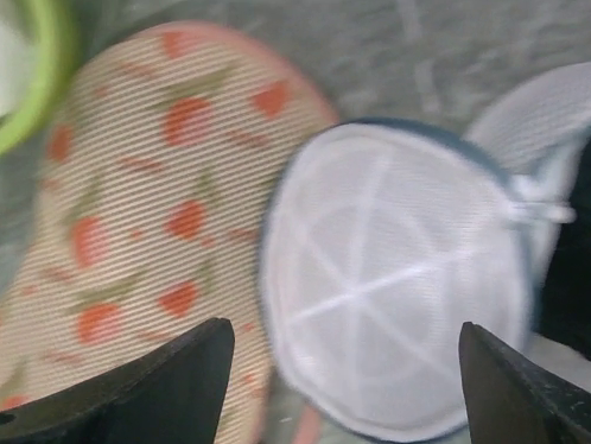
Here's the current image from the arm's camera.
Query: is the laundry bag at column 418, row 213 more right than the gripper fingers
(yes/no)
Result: yes
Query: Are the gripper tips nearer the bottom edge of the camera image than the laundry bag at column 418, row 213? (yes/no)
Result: yes
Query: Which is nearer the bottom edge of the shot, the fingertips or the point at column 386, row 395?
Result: the point at column 386, row 395
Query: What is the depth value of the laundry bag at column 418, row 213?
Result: around 22.0 cm
